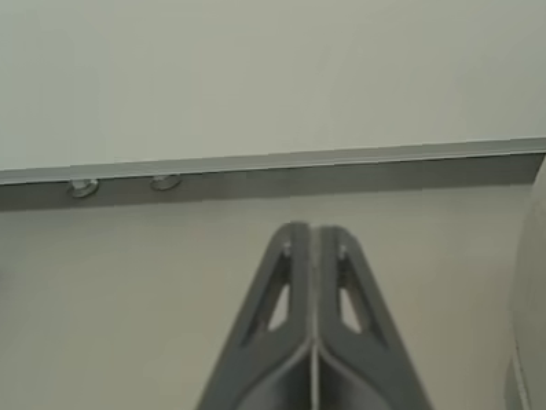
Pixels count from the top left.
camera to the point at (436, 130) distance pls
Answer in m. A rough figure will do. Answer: 0.70m.
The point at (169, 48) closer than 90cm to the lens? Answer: Yes.
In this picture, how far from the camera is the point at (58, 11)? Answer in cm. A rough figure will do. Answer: 65cm.
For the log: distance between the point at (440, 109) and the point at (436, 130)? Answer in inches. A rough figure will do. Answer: 1in.
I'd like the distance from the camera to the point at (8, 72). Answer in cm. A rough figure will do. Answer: 70cm.
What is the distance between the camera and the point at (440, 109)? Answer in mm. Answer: 684mm.
